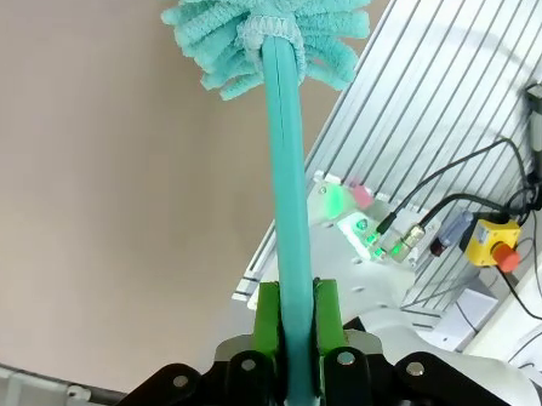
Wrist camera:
the spot at pixel (75, 226) depth estimate: 39 cm
the spot at pixel (412, 370) / the spot at pixel (355, 138) distance: 50 cm
line length the spot at pixel (528, 103) to the spot at pixel (78, 63): 62 cm
closer to viewer the spot at pixel (78, 63) vs the spot at pixel (412, 370): the spot at pixel (412, 370)
the spot at pixel (528, 103) vs the spot at pixel (32, 34) nearer: the spot at pixel (32, 34)
the spot at pixel (355, 138) distance from lens: 57 cm
the spot at pixel (531, 176) distance to camera: 66 cm
